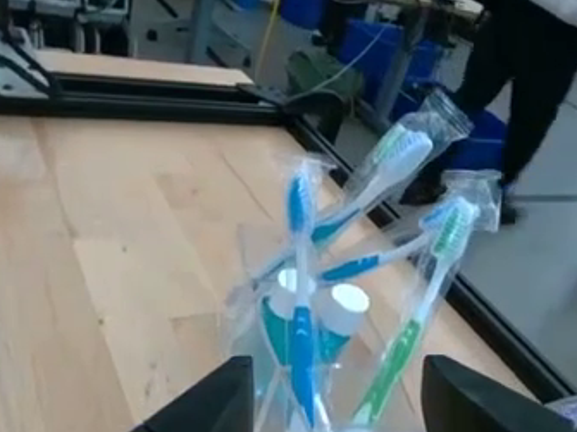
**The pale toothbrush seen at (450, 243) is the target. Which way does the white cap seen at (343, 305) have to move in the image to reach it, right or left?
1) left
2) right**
2

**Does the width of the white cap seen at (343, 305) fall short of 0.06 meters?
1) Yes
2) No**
1

